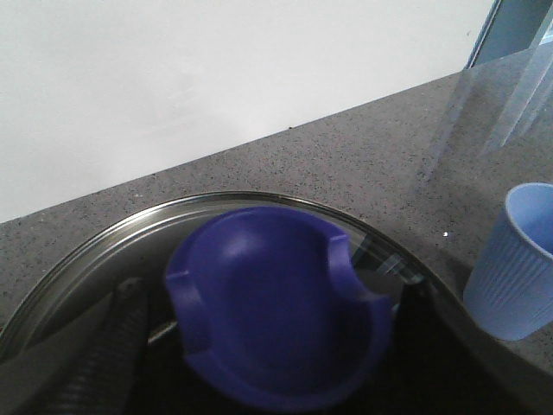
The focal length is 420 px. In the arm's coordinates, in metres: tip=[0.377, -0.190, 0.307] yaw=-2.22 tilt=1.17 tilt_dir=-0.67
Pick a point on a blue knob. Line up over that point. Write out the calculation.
Blue knob: at (276, 311)
Spot straight below the gripper: (274, 318)
Offset right in the image ≈ 0.001 m
Offset up in the image ≈ 0.002 m
Image right, in the arm's axes = (cos(yaw), sin(yaw)) = (cos(-2.22), sin(-2.22)) = (-0.605, -0.797)
Image up, in the arm's axes = (-sin(yaw), cos(yaw)) = (0.797, -0.605)
Move = offset right × image right + offset up × image up = 0.001 × (-0.605, -0.797) + 0.002 × (0.797, -0.605) = (0.001, -0.002) m
Goal = tip + move = (0.377, -0.190) + (0.001, -0.002) = (0.378, -0.192) m
Distance to move = √(0.001² + (-0.002)²) = 0.002 m
Lined up before the move (within 0.02 m)? 0.002 < 0.02, so yes
